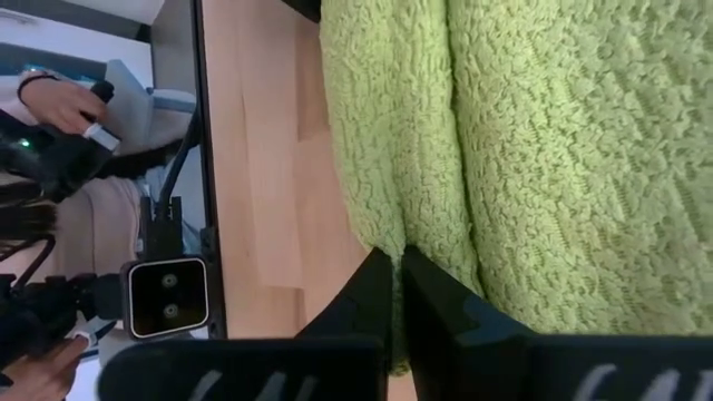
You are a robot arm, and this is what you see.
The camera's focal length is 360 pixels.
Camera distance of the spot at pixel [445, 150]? Estimated at 10.2 cm.
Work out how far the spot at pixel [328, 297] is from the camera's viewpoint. The depth is 14.8 cm.
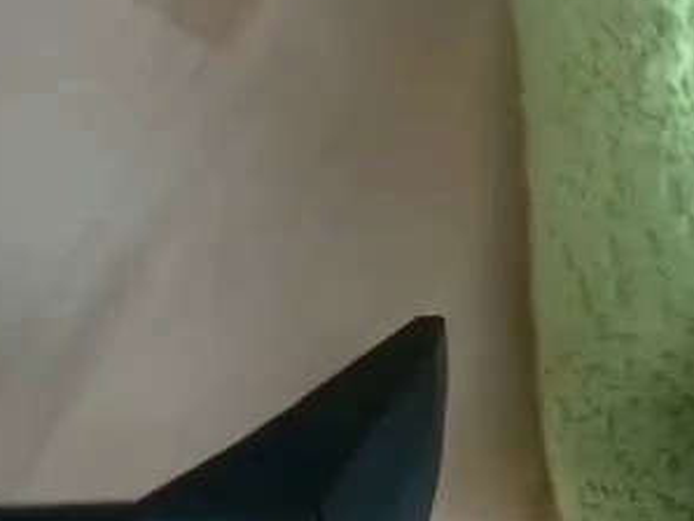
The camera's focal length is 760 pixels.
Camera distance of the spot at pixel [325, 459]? Estimated at 6.8 cm.
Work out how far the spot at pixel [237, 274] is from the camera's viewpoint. The depth is 12.9 cm.
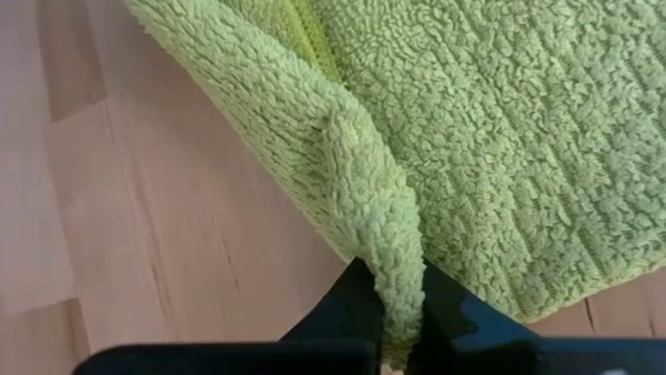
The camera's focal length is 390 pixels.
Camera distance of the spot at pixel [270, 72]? Estimated at 10.8 cm.
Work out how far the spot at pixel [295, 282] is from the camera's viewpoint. The depth is 12.7 cm.
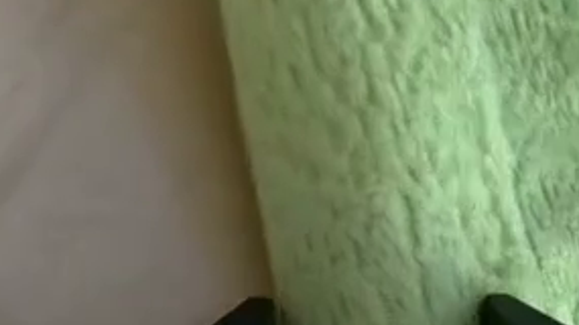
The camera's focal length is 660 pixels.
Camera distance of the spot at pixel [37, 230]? Estimated at 10.7 cm.
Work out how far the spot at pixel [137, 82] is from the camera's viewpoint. The depth is 12.4 cm.
